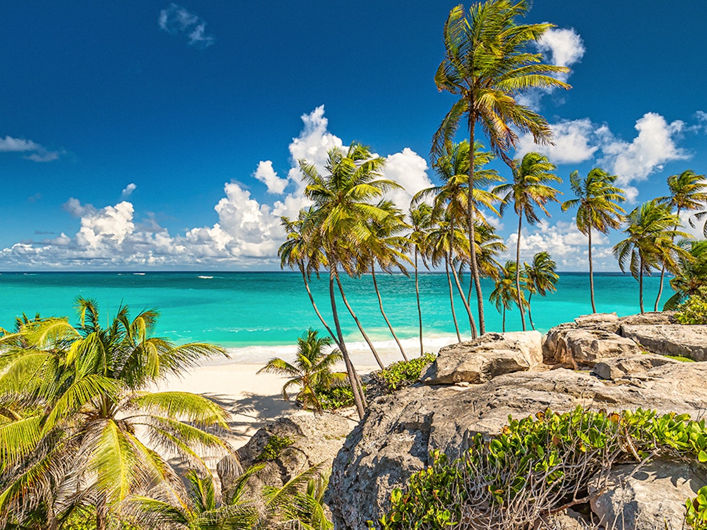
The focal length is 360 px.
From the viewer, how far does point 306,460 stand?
10.7 meters

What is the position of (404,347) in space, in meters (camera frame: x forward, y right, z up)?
(30.25, 4.43, -7.01)

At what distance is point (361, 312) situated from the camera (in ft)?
170

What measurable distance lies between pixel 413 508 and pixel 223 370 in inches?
895

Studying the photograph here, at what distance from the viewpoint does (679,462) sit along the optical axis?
2.41 metres

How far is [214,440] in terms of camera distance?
7201mm

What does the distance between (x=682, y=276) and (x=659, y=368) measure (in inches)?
679

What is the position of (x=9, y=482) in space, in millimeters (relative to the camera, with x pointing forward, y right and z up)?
(6315, -5680, -3620)

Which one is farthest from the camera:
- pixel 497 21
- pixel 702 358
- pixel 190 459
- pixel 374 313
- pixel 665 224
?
pixel 374 313

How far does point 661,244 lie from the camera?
19.3m

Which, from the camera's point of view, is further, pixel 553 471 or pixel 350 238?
pixel 350 238

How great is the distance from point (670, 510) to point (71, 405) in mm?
7507

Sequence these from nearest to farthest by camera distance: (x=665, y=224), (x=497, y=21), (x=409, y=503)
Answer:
(x=409, y=503) → (x=497, y=21) → (x=665, y=224)

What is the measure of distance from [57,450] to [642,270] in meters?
27.3

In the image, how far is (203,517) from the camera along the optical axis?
5897 mm

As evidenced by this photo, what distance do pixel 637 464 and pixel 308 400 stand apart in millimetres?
15511

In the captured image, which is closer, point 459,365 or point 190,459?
point 459,365

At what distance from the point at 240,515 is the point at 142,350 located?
3.48 m

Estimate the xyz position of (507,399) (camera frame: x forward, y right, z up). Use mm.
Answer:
(4354, 1932, -1683)

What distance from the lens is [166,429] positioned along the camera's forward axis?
706cm

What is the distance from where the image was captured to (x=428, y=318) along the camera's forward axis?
1813 inches

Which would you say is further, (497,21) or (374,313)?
(374,313)

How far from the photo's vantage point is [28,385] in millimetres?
6647
